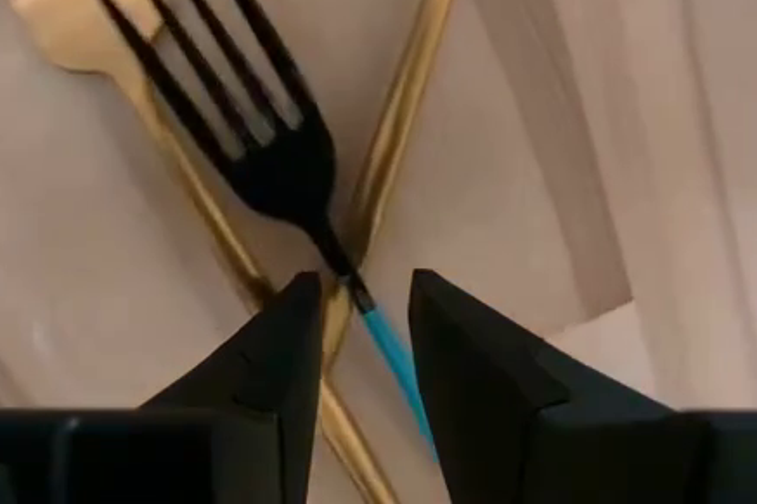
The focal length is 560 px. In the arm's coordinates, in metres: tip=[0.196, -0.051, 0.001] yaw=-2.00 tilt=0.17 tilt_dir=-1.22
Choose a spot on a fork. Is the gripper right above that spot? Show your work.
Fork: at (281, 172)
Spot straight below the gripper: (361, 270)
Error right in the image ≈ -0.018 m
Error up in the image ≈ 0.022 m
Image right, in the arm's axes = (cos(yaw), sin(yaw)) = (cos(-2.00), sin(-2.00)) = (-0.416, -0.909)
Image up, in the arm's axes = (-sin(yaw), cos(yaw)) = (0.909, -0.416)
Move = error right × image right + error up × image up = -0.018 × (-0.416, -0.909) + 0.022 × (0.909, -0.416) = (0.027, 0.007) m
Target = tip + move = (0.196, -0.051) + (0.027, 0.007) = (0.223, -0.044) m
Length of the move = √(0.027² + 0.007²) = 0.028 m
Lined up (within 0.02 m)? 0.028 ≥ 0.02, so no
